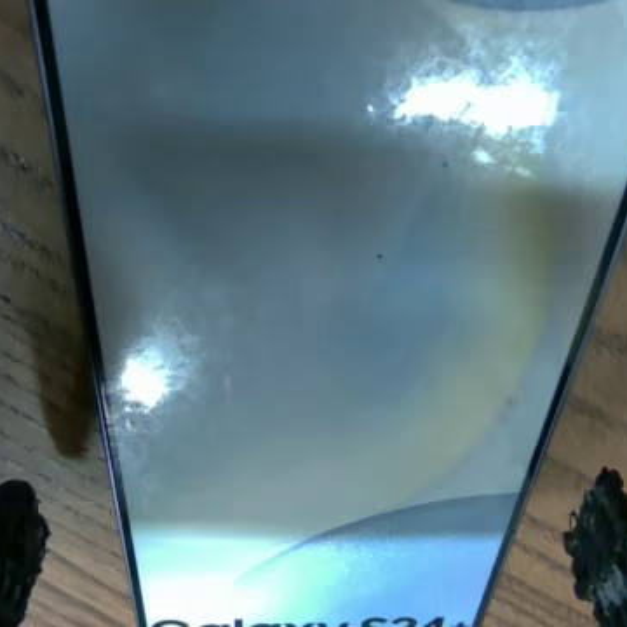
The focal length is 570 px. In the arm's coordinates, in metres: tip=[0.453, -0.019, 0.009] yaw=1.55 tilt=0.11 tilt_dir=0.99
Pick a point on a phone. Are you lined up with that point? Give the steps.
Phone: at (354, 166)
Going straight down, the gripper lands at: (309, 477)
Offset right in the image ≈ 0.006 m
Offset up in the image ≈ 0.056 m
Image right, in the arm's axes = (cos(yaw), sin(yaw)) = (cos(1.55), sin(1.55)) = (0.021, 1.000)
Image up, in the arm's axes = (-sin(yaw), cos(yaw)) = (-1.000, 0.021)
Move = offset right × image right + offset up × image up = 0.006 × (0.021, 1.000) + 0.056 × (-1.000, 0.021) = (-0.056, 0.007) m
Goal = tip + move = (0.453, -0.019) + (-0.056, 0.007) = (0.397, -0.012) m
Distance to move = √((-0.056)² + 0.007²) = 0.056 m
Lined up (within 0.02 m)? 0.056 ≥ 0.02, so no
